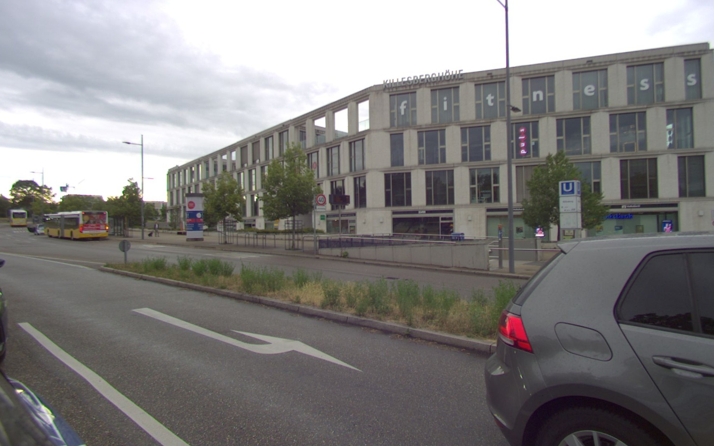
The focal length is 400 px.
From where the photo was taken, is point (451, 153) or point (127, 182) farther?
point (127, 182)

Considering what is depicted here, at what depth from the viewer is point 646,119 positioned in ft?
110

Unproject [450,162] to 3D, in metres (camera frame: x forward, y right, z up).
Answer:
(38.23, 9.14, 5.75)

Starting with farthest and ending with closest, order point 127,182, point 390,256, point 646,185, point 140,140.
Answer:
point 127,182, point 140,140, point 646,185, point 390,256

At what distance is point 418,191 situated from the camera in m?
39.2

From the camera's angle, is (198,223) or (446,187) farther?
(446,187)

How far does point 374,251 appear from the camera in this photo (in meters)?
18.7

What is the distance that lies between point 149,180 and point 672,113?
4826cm

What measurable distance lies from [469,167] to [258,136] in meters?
34.9

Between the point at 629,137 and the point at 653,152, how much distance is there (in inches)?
406

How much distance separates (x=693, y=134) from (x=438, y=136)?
68.7 feet

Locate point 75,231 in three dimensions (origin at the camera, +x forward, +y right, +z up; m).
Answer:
(41.17, -29.19, -0.81)

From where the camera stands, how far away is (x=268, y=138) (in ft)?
191

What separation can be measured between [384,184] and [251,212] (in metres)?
29.5

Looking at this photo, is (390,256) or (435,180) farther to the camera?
(435,180)

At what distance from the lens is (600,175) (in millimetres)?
34514

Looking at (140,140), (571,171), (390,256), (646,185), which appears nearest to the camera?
(390,256)

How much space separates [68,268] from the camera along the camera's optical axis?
1447 centimetres

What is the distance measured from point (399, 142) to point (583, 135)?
17.6 metres

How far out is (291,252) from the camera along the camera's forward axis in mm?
24147

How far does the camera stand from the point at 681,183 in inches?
1295

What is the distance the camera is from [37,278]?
1137 centimetres

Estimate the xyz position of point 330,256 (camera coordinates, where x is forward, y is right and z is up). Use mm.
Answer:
(20639, -1379, -1716)
